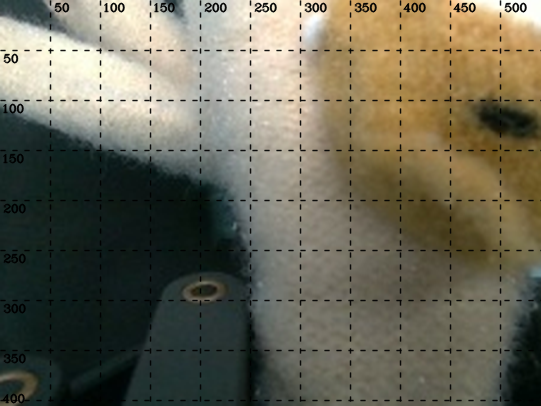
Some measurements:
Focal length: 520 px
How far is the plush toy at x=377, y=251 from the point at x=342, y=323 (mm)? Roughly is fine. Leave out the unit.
11
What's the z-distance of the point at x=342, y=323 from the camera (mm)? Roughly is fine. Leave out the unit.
66
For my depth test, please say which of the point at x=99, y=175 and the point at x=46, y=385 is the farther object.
point at x=99, y=175
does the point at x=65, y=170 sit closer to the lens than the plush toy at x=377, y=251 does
Nope
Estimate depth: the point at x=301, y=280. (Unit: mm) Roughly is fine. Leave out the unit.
69
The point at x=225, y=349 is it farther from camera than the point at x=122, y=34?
Nope
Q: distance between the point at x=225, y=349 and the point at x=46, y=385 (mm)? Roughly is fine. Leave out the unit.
21
